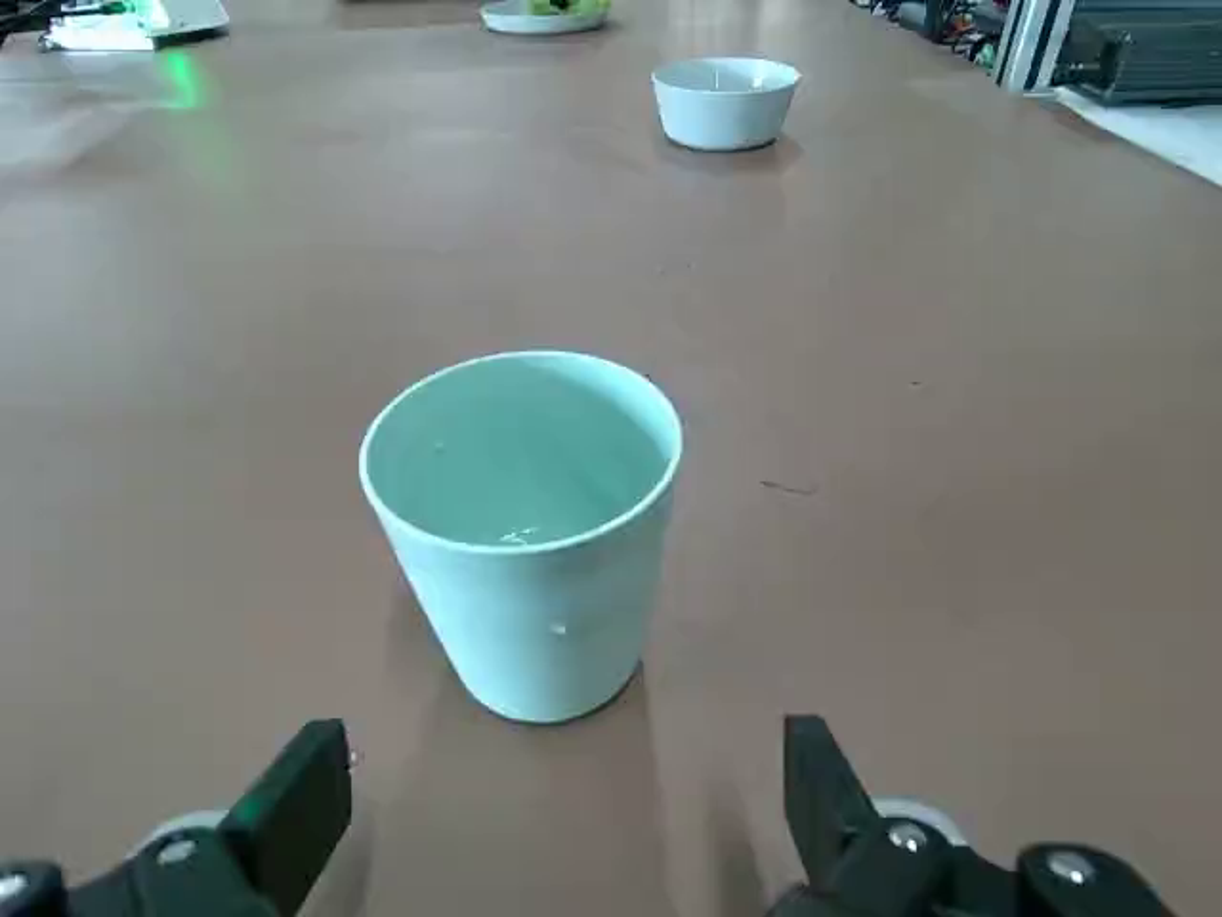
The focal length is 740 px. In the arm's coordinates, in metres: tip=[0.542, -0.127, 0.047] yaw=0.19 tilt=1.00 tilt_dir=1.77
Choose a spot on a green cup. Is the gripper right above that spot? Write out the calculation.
Green cup: at (526, 528)
Spot straight below the gripper: (584, 826)
Offset right in the picture ~ -0.021 m
Offset up in the picture ~ 0.088 m
Picture right, in the arm's axes = (cos(yaw), sin(yaw)) = (cos(0.19), sin(0.19)) = (0.982, 0.189)
Picture up, in the arm's axes = (-sin(yaw), cos(yaw)) = (-0.189, 0.982)
Move = offset right * picture right + offset up * picture up = -0.021 * (0.982, 0.189) + 0.088 * (-0.189, 0.982) = (-0.037, 0.082) m
Target = tip + move = (0.542, -0.127) + (-0.037, 0.082) = (0.505, -0.045) m
Distance to move = sqrt((-0.037)**2 + 0.082**2) = 0.090 m
Lined up (within 0.02 m)? 0.090 >= 0.02, so no
